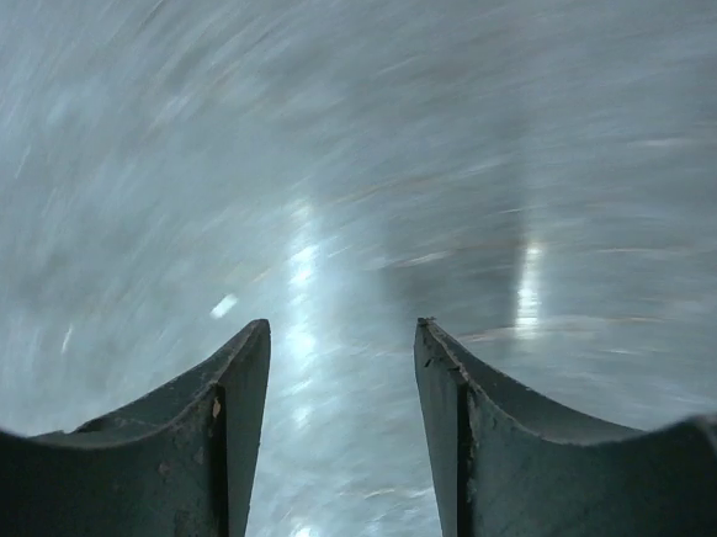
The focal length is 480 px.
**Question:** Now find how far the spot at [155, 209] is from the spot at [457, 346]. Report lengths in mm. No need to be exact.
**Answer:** Around 172 mm, point to point.

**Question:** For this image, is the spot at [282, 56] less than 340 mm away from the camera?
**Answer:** Yes.

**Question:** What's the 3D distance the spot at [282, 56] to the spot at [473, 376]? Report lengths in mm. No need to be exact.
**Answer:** I'd say 166 mm.

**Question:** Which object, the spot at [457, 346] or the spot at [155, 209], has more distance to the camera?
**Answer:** The spot at [155, 209], it's more distant.

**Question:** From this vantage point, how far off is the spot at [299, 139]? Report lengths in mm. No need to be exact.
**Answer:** Maybe 209 mm.

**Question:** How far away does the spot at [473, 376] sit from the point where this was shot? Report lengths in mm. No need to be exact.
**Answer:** Somewhere near 98 mm.

